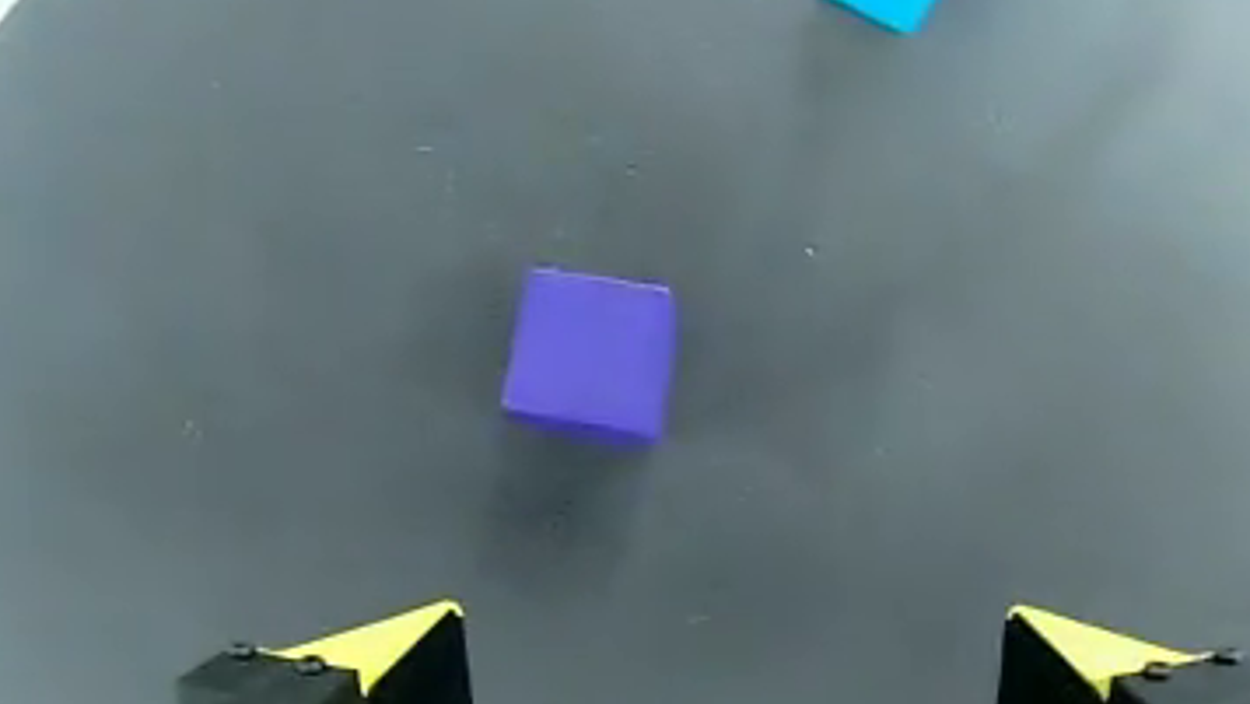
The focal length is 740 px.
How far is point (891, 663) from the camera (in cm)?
15.9
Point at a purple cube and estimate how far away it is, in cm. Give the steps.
Pixel: (586, 359)
Edge pixels: (511, 345), (674, 368)
Apparent span = √((674 − 511)² + (368 − 345)²) = 165 px
True span ≈ 3.3 cm
Depth = focal length × true span ÷ apparent span = 740 × 3.3 ÷ 165 = 14.8 cm
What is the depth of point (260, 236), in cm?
17.2
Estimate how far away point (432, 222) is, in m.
0.176
